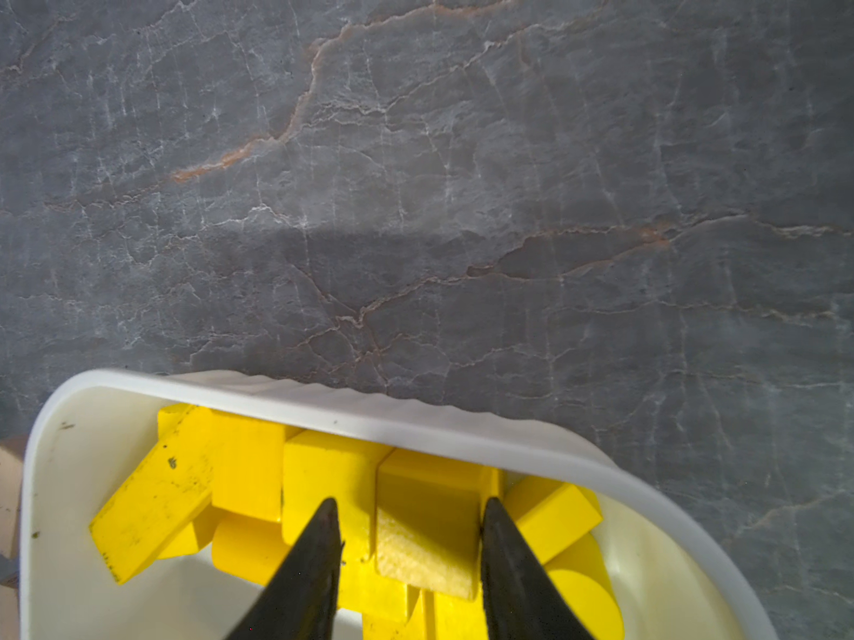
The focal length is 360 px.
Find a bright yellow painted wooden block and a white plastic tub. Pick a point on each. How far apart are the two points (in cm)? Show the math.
Bright yellow painted wooden block: pixel (163, 496), depth ≈ 14.6 cm
White plastic tub: pixel (74, 446), depth ≈ 15.3 cm
Offset across the image ≈ 4.6 cm
Depth offset = 15.3 − 14.6 = 0.7 cm
Distance = √(offset across the image² + depth offset²) = √(4.6² + 0.7²) = 4.7 cm
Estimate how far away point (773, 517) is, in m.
0.126
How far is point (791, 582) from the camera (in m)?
0.125
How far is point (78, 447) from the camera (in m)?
0.155
